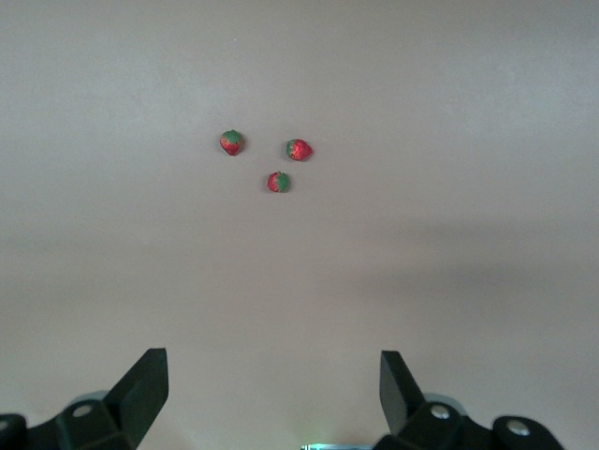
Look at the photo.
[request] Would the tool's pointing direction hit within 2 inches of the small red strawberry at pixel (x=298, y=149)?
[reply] no
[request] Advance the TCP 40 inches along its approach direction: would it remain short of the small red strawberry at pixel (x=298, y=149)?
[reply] no
